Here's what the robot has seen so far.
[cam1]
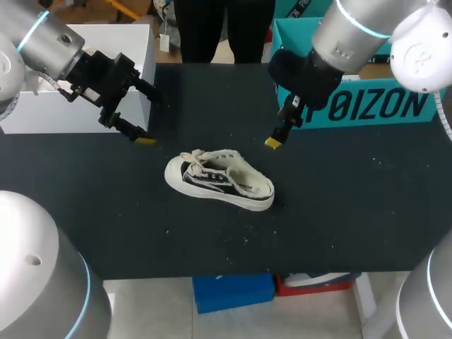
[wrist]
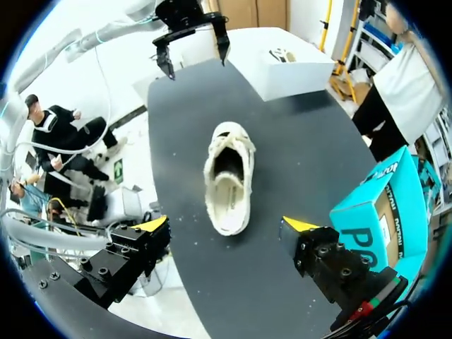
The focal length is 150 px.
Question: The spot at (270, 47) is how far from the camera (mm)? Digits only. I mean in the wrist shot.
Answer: 485

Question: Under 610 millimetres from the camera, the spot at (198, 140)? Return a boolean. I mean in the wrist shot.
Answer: true

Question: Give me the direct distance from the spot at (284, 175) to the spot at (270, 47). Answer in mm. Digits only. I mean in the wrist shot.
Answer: 571

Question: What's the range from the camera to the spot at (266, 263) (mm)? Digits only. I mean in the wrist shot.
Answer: 268

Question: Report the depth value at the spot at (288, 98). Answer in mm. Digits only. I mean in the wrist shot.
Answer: 433

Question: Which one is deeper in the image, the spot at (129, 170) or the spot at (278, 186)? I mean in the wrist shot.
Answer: spot at (129, 170)

